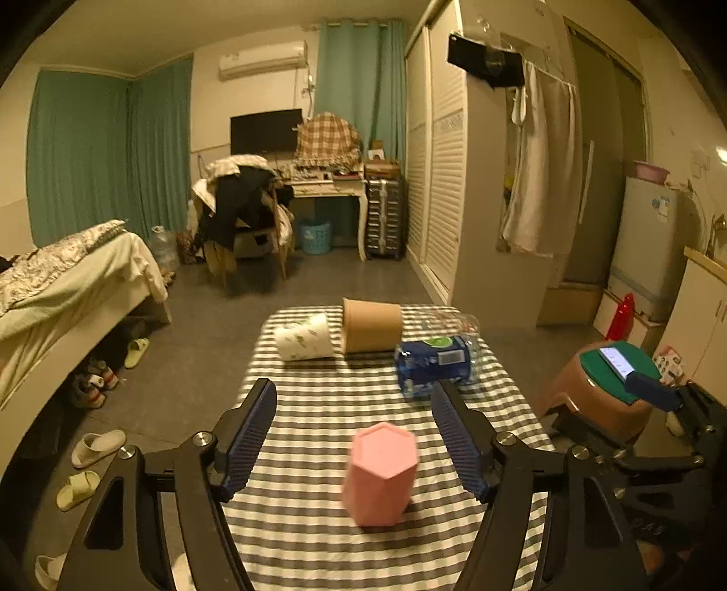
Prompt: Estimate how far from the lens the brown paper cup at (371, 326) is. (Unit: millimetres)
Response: Approximately 409 millimetres.

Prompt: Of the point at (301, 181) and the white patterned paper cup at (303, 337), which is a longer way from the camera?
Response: The point at (301, 181).

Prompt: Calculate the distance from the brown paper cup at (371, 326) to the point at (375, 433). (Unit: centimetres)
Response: Approximately 22.1 centimetres.

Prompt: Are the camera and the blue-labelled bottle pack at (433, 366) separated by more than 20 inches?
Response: Nope.

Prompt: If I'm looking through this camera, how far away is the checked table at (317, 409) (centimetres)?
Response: Approximately 34.0 centimetres.

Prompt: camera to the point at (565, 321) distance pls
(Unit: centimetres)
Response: Approximately 146.1 centimetres.

